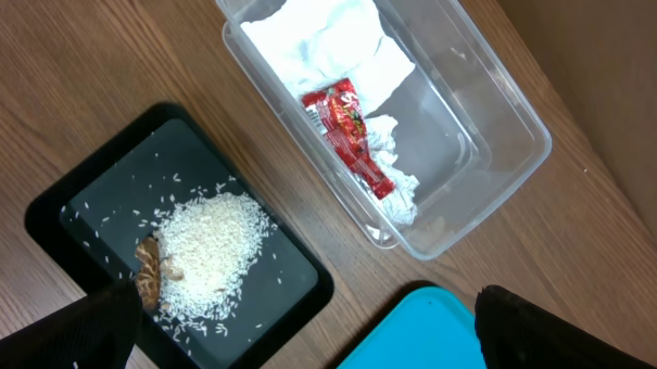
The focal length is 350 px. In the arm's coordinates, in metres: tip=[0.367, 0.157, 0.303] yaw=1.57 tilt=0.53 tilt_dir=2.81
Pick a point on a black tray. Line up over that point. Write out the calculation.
Black tray: pixel (119, 182)
Where the gripper would land: (260, 215)
Gap right in the image ≈ -0.150 m
Gap up in the image ≈ 0.035 m
Image right, in the arm's axes = (cos(yaw), sin(yaw)) = (cos(1.57), sin(1.57)) = (0.001, 1.000)
Image up, in the arm's axes = (-sin(yaw), cos(yaw)) = (-1.000, 0.001)
Move = gap right · image right + gap up · image up = -0.150 · (0.001, 1.000) + 0.035 · (-1.000, 0.001) = (-0.035, -0.150) m
Target = tip + move = (0.367, 0.157) + (-0.035, -0.150) = (0.332, 0.007) m
Distance to move = √((-0.035)² + (-0.150)²) = 0.154 m
Lined up before the move (within 0.02 m)? 0.154 ≥ 0.02, so no
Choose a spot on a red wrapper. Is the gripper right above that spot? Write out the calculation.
Red wrapper: pixel (332, 104)
Where the gripper would land: (260, 215)
Gap right in the image ≈ 0.073 m
Gap up in the image ≈ 0.121 m
Image right, in the arm's axes = (cos(yaw), sin(yaw)) = (cos(1.57), sin(1.57)) = (0.001, 1.000)
Image up, in the arm's axes = (-sin(yaw), cos(yaw)) = (-1.000, 0.001)
Move = gap right · image right + gap up · image up = 0.073 · (0.001, 1.000) + 0.121 · (-1.000, 0.001) = (-0.121, 0.073) m
Target = tip + move = (0.367, 0.157) + (-0.121, 0.073) = (0.246, 0.230) m
Distance to move = √((-0.121)² + 0.073²) = 0.141 m
Lined up (within 0.02 m)? 0.141 ≥ 0.02, so no
